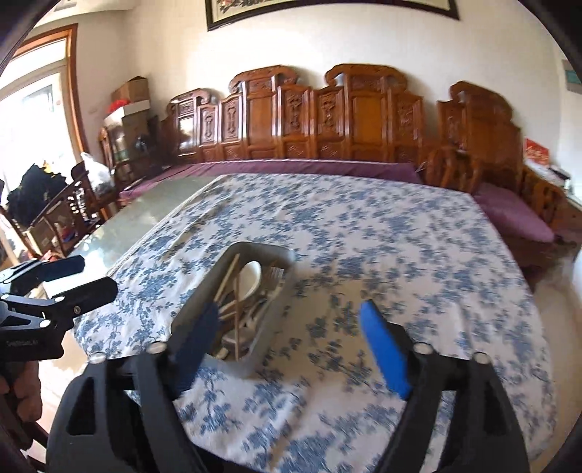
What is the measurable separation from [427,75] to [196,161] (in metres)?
1.832

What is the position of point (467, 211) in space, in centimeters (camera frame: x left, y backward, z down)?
(-54.1, -51.6, -10.2)

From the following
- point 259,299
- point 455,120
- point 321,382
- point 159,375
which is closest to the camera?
point 159,375

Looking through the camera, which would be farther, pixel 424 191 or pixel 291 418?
pixel 424 191

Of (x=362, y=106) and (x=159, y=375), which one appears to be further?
(x=362, y=106)

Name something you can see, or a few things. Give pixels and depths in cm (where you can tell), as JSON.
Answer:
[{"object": "tray", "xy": [276, 305], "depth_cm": 29.1}, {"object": "wooden chair", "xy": [65, 218]}]

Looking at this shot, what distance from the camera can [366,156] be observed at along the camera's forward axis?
1243 mm

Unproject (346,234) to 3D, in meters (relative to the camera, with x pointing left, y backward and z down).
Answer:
(-0.121, -0.473, -0.025)

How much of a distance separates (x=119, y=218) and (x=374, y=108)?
1446mm

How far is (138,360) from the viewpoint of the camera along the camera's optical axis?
0.215ft

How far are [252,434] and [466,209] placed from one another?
0.760 meters

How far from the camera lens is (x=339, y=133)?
4.063 feet

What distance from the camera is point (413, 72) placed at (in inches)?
35.91

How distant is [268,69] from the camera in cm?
116.8

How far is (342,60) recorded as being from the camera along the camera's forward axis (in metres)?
1.033

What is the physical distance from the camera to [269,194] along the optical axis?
0.674 m

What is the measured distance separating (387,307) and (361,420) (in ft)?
0.583

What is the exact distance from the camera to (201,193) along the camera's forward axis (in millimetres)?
739
